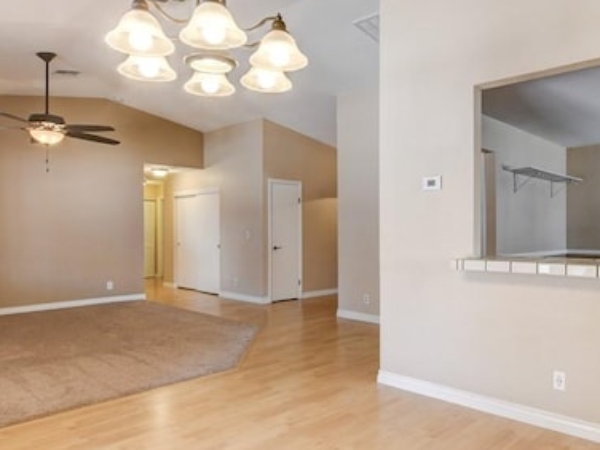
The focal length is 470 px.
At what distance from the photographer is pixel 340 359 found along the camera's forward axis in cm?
441

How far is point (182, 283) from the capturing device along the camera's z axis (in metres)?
9.60

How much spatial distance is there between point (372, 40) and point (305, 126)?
298cm

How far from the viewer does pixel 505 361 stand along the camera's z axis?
9.66ft

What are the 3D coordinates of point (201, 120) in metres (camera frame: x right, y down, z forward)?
(-1.63, -1.78, 8.36)

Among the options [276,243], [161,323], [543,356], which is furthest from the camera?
[276,243]

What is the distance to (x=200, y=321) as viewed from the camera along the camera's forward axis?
6.28 m

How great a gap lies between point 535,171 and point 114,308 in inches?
241

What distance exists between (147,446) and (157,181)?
8706 mm

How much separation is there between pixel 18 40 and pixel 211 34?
4.01 meters

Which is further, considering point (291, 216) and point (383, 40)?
point (291, 216)

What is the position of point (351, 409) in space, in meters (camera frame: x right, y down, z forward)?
(0.37, 1.26, 3.20)

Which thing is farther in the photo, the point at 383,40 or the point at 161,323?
the point at 161,323

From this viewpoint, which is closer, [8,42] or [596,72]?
[596,72]

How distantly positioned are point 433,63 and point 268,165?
182 inches

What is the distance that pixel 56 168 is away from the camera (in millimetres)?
7626

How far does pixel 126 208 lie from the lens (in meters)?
8.24

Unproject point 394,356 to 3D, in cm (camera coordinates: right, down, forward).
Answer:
(75, 103, 360)

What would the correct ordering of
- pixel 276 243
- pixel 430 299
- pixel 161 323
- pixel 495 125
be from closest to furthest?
pixel 430 299 → pixel 495 125 → pixel 161 323 → pixel 276 243

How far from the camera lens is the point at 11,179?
7.28 metres

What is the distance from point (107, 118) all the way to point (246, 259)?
3097 mm

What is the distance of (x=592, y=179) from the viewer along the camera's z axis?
219 inches

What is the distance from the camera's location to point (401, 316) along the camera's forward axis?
3.55 m
